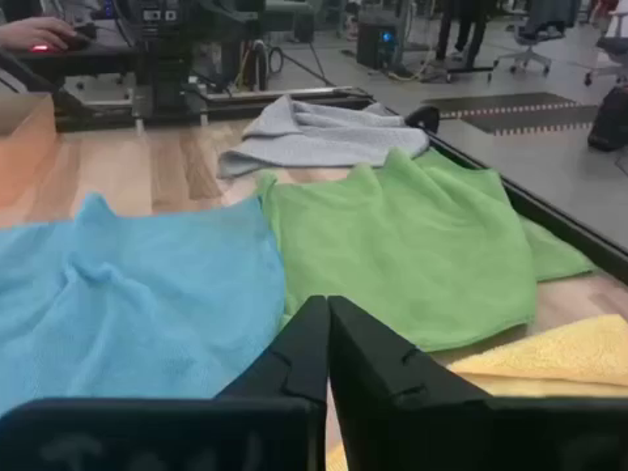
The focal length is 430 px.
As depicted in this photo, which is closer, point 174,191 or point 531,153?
point 174,191

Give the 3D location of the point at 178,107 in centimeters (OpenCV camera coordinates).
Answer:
(-23.1, -21.7, 71.0)

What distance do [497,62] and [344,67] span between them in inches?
72.38

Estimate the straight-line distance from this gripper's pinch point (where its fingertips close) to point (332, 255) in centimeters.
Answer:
29.2

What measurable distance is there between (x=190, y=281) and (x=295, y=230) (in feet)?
0.41

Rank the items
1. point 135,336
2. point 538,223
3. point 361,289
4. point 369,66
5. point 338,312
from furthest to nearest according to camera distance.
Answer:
point 369,66 > point 538,223 > point 361,289 > point 135,336 > point 338,312

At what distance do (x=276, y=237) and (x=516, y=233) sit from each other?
0.745 ft

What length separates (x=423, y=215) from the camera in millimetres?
472

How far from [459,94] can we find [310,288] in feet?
14.04

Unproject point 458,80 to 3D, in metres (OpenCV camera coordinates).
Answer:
(1.546, -1.669, 4.686)

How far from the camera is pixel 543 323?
0.34 metres

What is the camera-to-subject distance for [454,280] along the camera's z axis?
0.38 meters

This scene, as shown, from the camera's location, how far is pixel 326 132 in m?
0.67

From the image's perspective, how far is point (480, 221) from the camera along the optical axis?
0.45m

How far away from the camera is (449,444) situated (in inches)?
1.71

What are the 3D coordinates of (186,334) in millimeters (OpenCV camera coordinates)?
(-94, 73, 308)

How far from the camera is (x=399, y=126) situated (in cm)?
65.3

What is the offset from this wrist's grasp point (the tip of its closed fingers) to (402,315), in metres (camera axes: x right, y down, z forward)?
(0.064, 0.043, 0.225)

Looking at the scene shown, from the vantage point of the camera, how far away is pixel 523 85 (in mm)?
4578

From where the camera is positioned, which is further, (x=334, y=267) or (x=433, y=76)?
(x=433, y=76)

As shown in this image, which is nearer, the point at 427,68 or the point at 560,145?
the point at 560,145

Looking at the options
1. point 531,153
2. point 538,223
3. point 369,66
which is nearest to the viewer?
point 538,223

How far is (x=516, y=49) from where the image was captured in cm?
517.3

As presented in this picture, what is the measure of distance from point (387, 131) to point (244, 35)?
0.25m

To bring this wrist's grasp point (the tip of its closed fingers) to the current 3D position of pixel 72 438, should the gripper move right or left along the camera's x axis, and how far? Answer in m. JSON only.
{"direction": "left", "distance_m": 0.024}

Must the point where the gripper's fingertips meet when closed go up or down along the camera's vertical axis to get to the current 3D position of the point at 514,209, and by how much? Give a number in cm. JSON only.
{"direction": "up", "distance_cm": 4.8}

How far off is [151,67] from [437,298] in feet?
1.91
